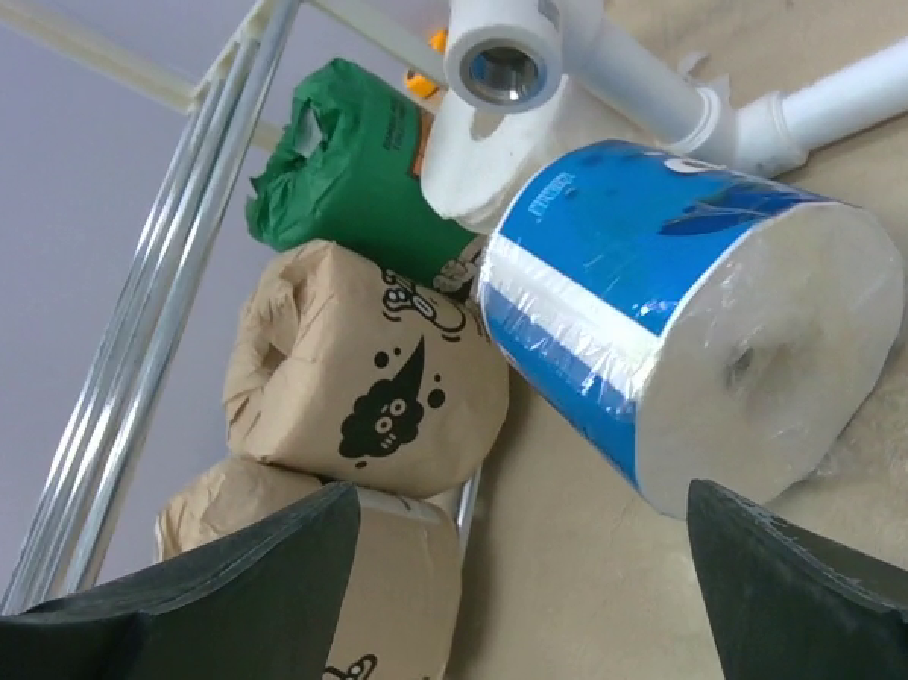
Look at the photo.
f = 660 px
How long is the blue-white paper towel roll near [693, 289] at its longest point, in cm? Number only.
13.9
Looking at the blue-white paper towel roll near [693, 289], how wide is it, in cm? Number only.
9.4
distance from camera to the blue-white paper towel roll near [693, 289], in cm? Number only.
17.4
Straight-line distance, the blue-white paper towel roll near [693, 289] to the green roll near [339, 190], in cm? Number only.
21.2
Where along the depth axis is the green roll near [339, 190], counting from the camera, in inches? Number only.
12.8
